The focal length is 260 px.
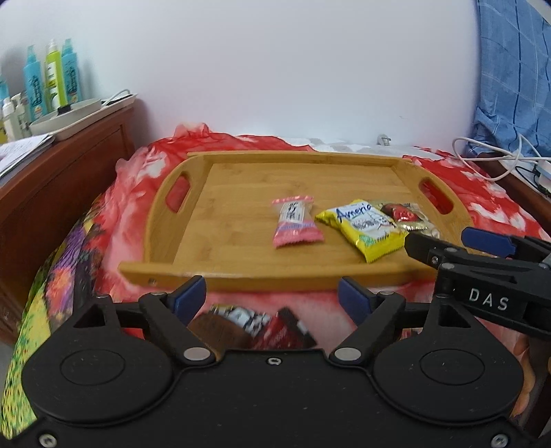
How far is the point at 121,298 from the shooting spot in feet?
0.65

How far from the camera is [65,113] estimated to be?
0.31 m

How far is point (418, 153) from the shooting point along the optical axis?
575 mm

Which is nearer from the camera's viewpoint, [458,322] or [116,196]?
[458,322]

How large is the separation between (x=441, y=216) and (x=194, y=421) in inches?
13.22

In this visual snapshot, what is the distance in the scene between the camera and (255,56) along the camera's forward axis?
515 mm

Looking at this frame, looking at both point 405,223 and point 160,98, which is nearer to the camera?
point 405,223

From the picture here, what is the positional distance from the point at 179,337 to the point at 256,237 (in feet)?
0.63

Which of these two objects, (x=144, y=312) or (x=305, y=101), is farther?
(x=305, y=101)

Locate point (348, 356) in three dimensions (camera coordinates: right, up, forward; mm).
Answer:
(20, -37, 59)

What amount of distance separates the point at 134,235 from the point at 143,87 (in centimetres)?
47.4

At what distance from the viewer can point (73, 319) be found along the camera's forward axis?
0.07 m

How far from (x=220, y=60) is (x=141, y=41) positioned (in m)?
0.22

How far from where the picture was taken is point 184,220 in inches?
10.72

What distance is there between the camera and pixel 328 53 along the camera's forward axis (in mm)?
512

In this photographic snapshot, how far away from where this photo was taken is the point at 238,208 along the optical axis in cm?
30.0

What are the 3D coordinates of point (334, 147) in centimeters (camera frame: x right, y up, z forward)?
(12.8, 14.8, 52.1)

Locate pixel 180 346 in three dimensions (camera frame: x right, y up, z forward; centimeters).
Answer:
(-2.6, -3.6, 6.2)

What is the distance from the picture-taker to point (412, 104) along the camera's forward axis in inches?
22.84

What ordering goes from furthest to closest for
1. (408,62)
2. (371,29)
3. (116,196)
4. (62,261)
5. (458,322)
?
(408,62) → (371,29) → (116,196) → (62,261) → (458,322)

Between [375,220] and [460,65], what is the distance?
25.98 inches

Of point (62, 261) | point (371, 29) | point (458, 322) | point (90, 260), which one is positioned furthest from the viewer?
point (371, 29)

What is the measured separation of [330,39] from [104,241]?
23.85 inches
